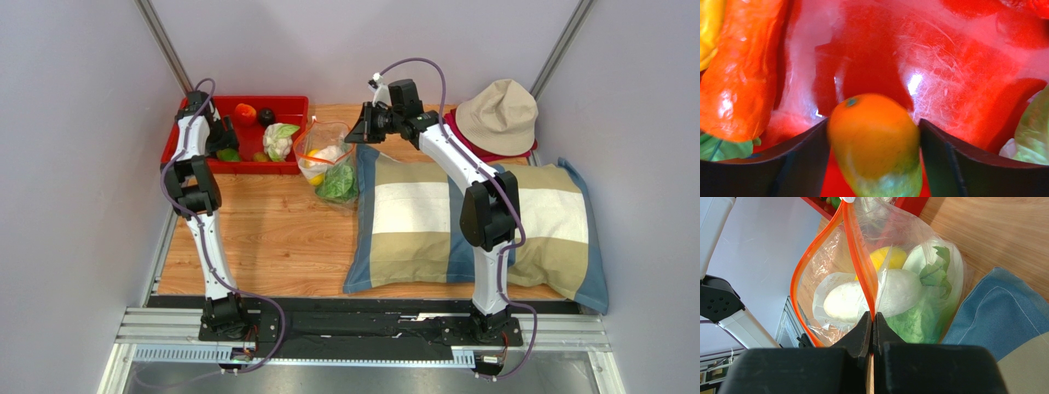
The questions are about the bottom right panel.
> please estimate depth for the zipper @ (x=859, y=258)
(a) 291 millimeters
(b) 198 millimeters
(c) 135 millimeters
(c) 135 millimeters
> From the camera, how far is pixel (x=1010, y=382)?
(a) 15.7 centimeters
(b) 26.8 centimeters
(a) 15.7 centimeters
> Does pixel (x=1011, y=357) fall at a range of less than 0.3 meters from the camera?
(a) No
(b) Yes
(b) Yes
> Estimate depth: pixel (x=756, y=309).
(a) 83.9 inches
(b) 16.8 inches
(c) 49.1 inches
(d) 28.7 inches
(d) 28.7 inches
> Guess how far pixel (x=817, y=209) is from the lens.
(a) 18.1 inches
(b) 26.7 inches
(a) 18.1 inches
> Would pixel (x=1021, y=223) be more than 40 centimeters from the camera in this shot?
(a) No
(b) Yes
(a) No
